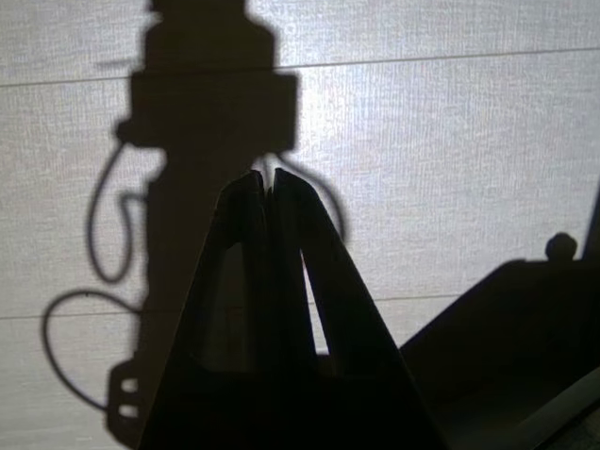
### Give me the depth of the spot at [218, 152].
Maybe 0.492 meters.

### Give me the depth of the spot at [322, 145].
Maybe 0.501 meters.

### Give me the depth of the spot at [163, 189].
Maybe 0.494 meters.

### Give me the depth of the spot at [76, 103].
Maybe 0.468 meters.

